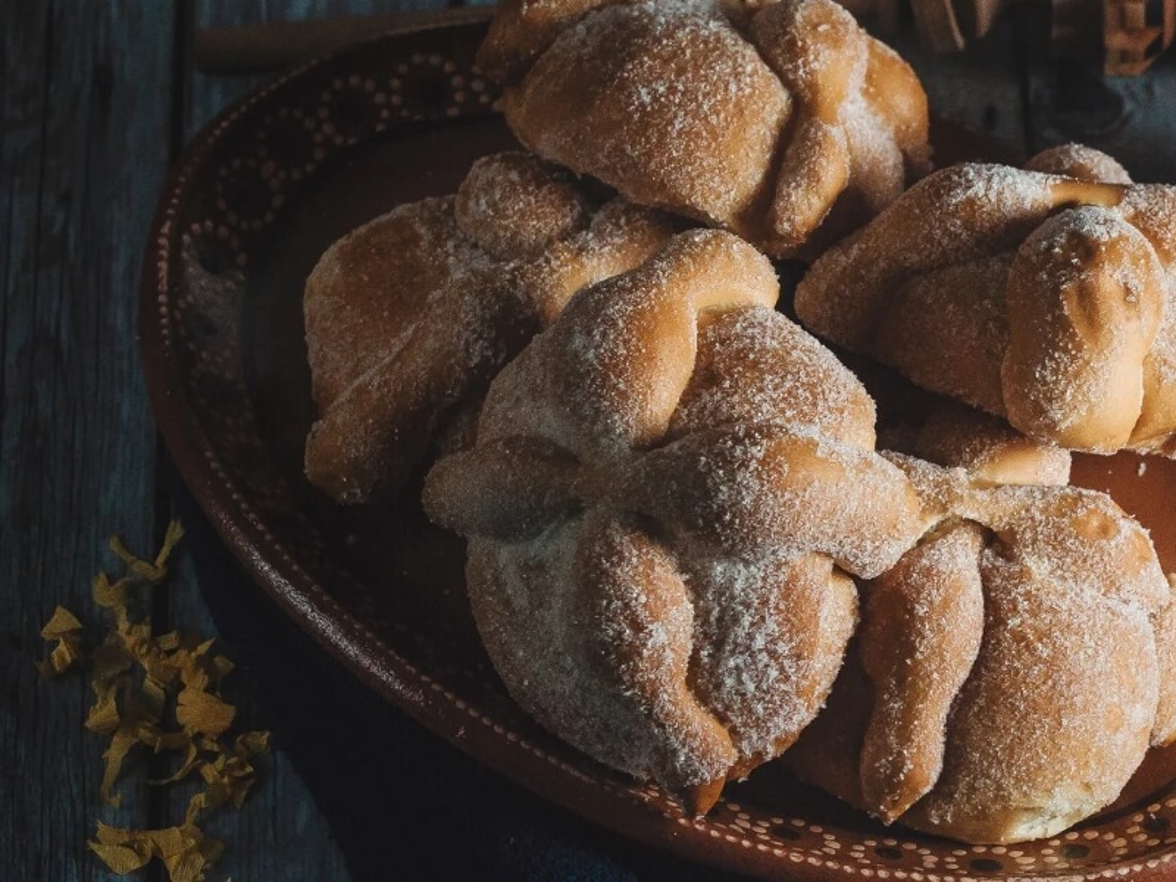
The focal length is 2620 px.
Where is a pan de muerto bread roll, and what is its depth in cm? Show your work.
Position in the image: (672, 521)
Opposite edges: (656, 779), (698, 230)
Size in the image = sqrt((698 - 656)**2 + (779 - 230)**2) = 551 px
Real size ~ 11.6 cm
Distance from the camera = focal length * real size / size in the image = 2620 * 11.6 / 551 = 55.2 cm
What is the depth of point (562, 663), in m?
0.56
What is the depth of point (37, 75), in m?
0.73
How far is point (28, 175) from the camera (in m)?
0.72
